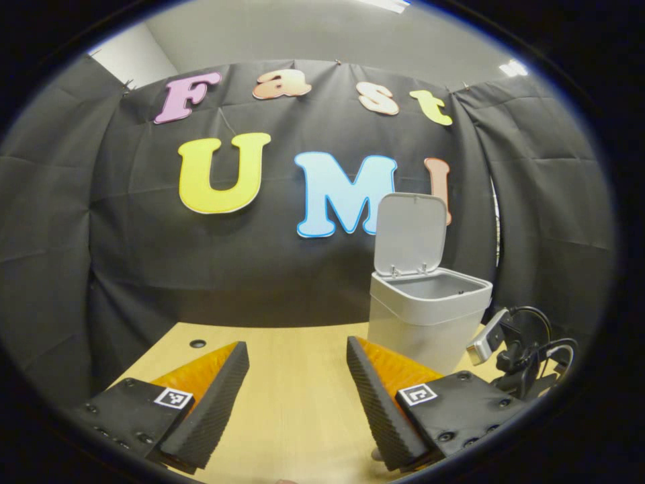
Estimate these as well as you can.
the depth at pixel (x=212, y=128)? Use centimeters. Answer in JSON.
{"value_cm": 63.8}

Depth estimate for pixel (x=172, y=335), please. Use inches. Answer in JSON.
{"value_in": 21.4}

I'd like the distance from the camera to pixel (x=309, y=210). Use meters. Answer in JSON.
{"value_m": 0.732}

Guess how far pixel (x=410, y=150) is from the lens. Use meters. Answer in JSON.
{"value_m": 0.824}

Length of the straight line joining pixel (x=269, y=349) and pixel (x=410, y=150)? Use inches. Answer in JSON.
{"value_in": 40.9}

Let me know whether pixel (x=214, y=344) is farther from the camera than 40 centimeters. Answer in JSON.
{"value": true}

